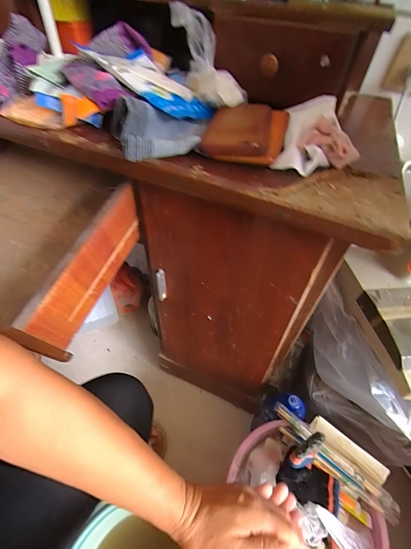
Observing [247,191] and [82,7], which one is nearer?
[247,191]

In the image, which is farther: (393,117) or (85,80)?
(393,117)

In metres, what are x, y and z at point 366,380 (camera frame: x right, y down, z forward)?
(0.252, 0.166, 0.424)

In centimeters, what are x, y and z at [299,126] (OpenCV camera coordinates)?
(11.3, -17.7, 32.4)

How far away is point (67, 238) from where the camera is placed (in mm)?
460

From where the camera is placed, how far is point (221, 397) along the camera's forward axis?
79.8 cm

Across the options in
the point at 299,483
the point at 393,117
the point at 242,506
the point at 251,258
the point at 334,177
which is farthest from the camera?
the point at 393,117

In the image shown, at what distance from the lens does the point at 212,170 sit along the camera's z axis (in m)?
0.299

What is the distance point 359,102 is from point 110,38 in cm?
49.5

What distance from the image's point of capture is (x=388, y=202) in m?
0.279

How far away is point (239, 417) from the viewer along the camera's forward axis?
2.494 feet

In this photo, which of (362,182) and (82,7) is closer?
(362,182)

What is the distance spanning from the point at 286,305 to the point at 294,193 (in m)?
0.195

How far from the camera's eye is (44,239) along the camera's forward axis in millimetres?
465

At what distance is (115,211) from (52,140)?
0.378 feet

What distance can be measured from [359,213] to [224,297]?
257mm

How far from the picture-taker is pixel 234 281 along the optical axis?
0.435 metres

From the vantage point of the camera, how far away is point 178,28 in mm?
381

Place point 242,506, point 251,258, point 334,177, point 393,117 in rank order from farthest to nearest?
point 393,117
point 251,258
point 334,177
point 242,506

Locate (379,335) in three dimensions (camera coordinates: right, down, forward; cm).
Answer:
(26.8, 9.4, 41.7)

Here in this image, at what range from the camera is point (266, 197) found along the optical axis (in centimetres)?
27.6

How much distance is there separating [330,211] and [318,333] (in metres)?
0.324

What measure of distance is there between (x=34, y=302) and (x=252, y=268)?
0.280 metres
